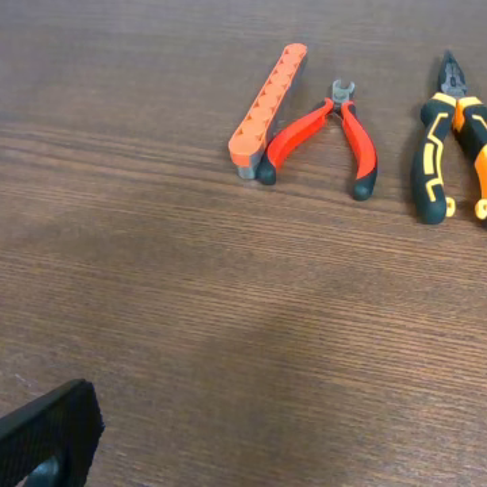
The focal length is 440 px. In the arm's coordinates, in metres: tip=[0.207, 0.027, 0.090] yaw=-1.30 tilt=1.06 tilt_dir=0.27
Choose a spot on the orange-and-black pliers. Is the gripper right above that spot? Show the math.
Orange-and-black pliers: at (306, 126)
Where the gripper would land: (307, 476)
Offset right in the image ≈ -0.001 m
Offset up in the image ≈ 0.202 m
Image right, in the arm's axes = (cos(yaw), sin(yaw)) = (cos(-1.30), sin(-1.30)) = (0.267, -0.964)
Image up, in the arm's axes = (-sin(yaw), cos(yaw)) = (0.964, 0.267)
Move = offset right × image right + offset up × image up = -0.001 × (0.267, -0.964) + 0.202 × (0.964, 0.267) = (0.194, 0.055) m
New position = tip + move = (0.207, 0.027) + (0.194, 0.055) = (0.401, 0.082) m
Length of the move = √(0.194² + 0.055²) = 0.202 m
Lined up (within 0.02 m)? 0.202 ≥ 0.02, so no
